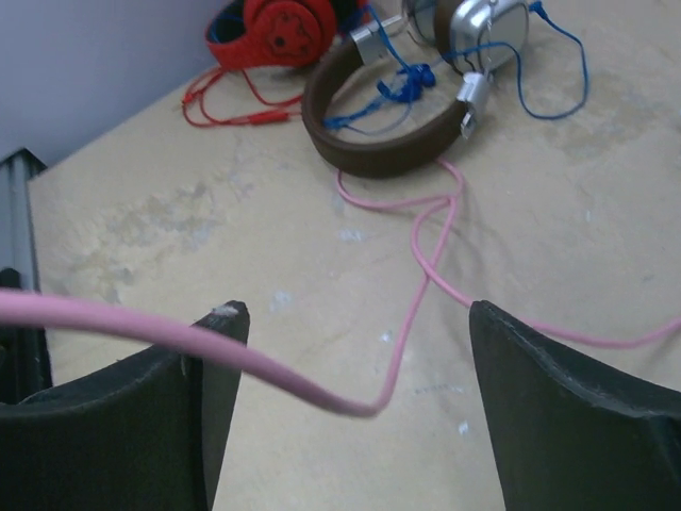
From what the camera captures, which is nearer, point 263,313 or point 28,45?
point 263,313

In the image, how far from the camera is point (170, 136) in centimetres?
49.0

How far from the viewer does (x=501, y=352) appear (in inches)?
4.34

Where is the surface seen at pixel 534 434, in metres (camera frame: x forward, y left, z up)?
(0.088, -0.038, -0.035)

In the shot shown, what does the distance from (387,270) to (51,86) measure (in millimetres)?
463

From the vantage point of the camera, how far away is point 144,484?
78 mm

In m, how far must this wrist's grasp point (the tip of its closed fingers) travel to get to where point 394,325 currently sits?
0.15

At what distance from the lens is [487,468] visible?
0.756ft

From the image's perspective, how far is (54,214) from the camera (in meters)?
0.48

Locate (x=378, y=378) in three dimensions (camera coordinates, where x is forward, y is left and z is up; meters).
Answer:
(0.276, -0.023, -0.074)

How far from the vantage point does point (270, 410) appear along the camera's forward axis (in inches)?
11.30

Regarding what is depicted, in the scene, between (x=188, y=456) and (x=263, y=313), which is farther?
(x=263, y=313)

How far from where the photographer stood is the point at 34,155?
576 mm

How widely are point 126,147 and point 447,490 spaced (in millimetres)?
461

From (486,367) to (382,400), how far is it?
148 mm

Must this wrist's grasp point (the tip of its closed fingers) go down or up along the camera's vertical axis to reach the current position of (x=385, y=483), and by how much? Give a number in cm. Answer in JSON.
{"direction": "down", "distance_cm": 10.4}

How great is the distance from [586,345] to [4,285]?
1.531 feet

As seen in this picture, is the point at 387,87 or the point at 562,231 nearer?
the point at 562,231

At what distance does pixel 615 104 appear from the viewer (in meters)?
0.33

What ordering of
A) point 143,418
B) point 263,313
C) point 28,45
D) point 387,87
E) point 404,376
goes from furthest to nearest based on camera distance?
point 28,45 → point 387,87 → point 263,313 → point 404,376 → point 143,418

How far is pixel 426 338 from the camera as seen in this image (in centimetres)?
28.0

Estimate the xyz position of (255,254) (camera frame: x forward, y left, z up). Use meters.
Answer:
(0.361, 0.065, 0.000)

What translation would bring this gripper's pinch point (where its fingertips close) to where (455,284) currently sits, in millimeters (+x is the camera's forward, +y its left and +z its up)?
(144, -68, -1)

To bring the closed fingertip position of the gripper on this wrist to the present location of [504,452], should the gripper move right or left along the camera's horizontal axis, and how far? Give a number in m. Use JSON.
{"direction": "right", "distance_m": 0.034}

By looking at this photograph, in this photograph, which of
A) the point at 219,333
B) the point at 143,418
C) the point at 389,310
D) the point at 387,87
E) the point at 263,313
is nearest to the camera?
the point at 143,418

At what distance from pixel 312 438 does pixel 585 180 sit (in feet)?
0.80
